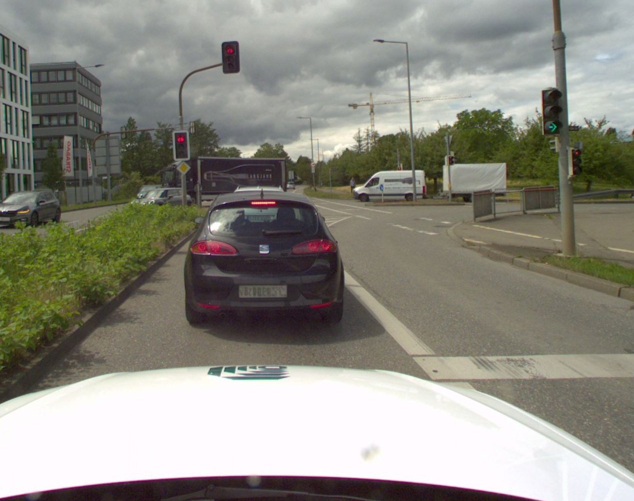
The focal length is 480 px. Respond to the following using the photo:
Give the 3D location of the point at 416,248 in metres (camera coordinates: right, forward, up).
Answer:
(2.15, 11.68, 0.11)

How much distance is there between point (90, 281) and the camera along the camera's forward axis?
5.32 meters

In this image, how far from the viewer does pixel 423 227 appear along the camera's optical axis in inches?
670

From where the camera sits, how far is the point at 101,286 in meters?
5.34

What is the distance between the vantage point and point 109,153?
129ft

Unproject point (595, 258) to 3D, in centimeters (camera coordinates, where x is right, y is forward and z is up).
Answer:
(451, 901, -6)

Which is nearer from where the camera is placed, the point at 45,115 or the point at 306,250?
the point at 306,250

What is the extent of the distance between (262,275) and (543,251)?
7.24m

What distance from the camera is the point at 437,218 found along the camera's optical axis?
1999 centimetres

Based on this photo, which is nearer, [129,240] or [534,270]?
[129,240]

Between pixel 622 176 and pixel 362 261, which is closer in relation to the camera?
pixel 362 261

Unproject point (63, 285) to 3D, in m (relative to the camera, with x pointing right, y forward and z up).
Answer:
(-3.04, 5.49, -0.42)

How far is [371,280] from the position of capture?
26.0 feet

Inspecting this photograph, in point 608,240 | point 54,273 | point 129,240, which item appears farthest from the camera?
point 608,240

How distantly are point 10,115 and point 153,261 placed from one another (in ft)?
159

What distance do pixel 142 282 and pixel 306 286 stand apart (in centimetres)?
352

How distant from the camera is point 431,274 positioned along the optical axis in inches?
334

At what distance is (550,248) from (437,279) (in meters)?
3.91

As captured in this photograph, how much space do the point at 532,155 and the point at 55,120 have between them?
62717 millimetres

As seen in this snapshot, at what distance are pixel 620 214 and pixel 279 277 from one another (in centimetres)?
1962

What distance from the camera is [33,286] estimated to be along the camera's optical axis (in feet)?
17.8

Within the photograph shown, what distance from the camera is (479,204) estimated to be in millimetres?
18010

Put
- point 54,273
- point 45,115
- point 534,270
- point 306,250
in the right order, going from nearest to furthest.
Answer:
point 306,250 → point 54,273 → point 534,270 → point 45,115
